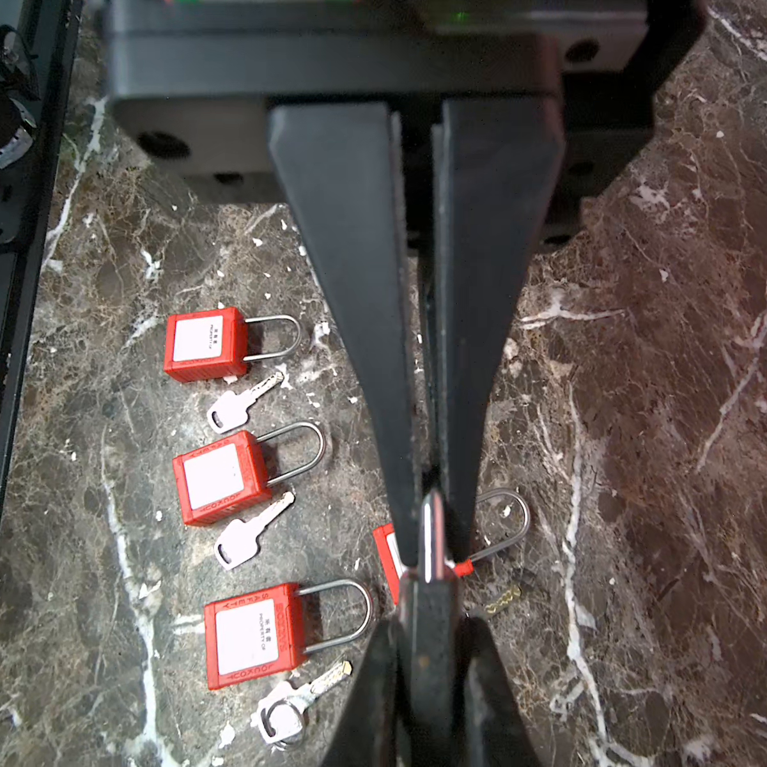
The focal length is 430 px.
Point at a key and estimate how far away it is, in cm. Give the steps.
Position in the image: (227, 413)
Edges: (213, 429), (263, 379)
Size in the image = sqrt((263 - 213)^2 + (429 - 379)^2) = 71 px
Real size ≈ 4.4 cm
Depth = focal length * real size / size in the image = 430 * 4.4 / 71 = 26.6 cm
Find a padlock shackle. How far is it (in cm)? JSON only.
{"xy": [346, 581], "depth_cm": 23.8}
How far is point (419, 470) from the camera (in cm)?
8.4
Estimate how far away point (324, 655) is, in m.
0.238
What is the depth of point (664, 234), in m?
0.314
